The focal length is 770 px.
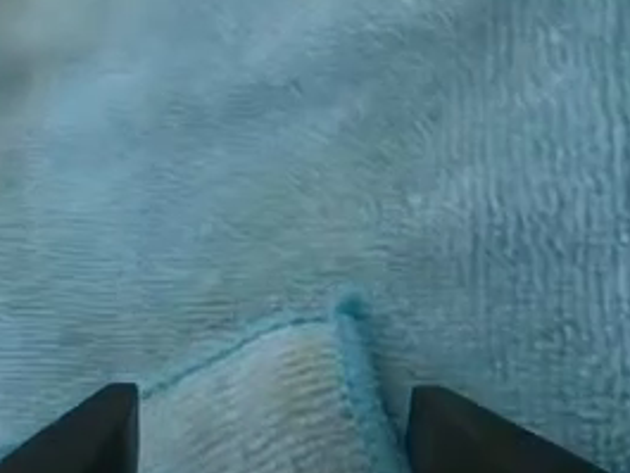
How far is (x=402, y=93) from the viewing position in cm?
12.8

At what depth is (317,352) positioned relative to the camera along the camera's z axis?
0.117 metres

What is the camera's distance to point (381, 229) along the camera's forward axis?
0.402ft

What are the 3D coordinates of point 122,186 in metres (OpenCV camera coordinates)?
(-0.040, -0.010, 0.155)

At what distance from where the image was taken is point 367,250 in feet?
0.404

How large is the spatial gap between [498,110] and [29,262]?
98mm

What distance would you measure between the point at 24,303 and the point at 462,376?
9.3 centimetres

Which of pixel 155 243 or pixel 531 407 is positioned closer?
pixel 531 407

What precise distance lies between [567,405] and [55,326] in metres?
0.097

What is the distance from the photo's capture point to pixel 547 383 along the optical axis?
0.106 meters

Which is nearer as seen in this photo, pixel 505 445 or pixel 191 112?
pixel 505 445

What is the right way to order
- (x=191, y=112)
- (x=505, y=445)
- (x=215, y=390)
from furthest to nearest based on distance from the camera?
1. (x=191, y=112)
2. (x=215, y=390)
3. (x=505, y=445)

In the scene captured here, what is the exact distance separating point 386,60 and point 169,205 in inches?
1.91

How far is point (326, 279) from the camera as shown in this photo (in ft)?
0.410

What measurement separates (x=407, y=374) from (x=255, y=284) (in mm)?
33

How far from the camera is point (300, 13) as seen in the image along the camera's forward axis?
146mm

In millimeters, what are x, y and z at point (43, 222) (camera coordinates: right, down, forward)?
(-58, -3, 160)

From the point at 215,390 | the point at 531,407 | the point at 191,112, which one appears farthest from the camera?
the point at 191,112

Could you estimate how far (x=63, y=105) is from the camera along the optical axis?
170mm

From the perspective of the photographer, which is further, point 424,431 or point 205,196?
point 205,196

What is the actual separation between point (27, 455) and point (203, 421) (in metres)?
0.053

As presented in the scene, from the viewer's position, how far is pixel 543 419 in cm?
10.6

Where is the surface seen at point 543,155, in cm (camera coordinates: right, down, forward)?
(3.2, -1.1, 11.5)
